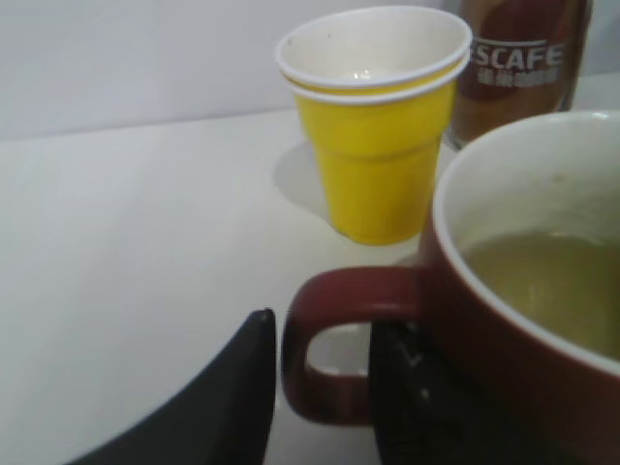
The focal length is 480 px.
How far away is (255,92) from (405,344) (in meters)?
0.260

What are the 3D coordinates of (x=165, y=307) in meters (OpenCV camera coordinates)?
(-0.061, 0.038, 0.201)

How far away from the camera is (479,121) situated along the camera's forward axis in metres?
0.234

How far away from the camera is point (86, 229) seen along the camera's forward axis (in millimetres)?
251

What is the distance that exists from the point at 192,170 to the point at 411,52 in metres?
0.144

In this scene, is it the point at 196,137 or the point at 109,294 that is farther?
the point at 196,137

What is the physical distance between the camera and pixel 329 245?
216 mm

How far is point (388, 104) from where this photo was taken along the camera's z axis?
0.511ft

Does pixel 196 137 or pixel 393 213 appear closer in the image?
pixel 393 213

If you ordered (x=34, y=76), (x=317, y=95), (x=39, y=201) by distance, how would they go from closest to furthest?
(x=317, y=95) → (x=39, y=201) → (x=34, y=76)

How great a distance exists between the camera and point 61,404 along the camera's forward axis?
0.172 m

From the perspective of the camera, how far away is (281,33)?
29.5 centimetres

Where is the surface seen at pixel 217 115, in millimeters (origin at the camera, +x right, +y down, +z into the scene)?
(-65, -70, 333)

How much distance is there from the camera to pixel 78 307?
208 millimetres

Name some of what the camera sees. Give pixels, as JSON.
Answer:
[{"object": "red cup", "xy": [504, 291]}]

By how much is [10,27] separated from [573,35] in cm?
31.2

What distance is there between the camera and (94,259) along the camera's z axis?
0.760ft

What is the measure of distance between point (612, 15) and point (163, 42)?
272 millimetres
